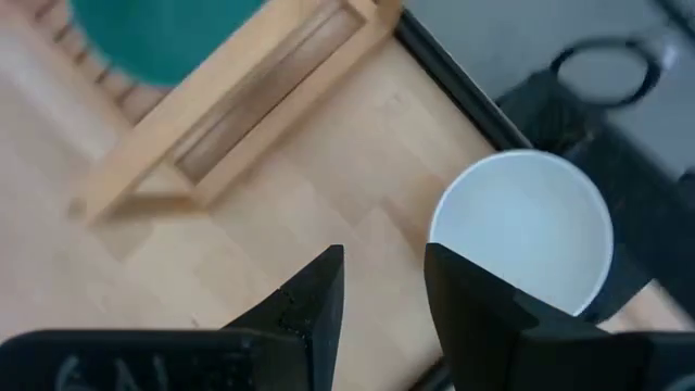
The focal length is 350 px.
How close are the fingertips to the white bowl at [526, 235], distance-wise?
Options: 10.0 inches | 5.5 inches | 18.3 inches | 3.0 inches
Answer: 10.0 inches
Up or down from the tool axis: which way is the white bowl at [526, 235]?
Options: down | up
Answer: down
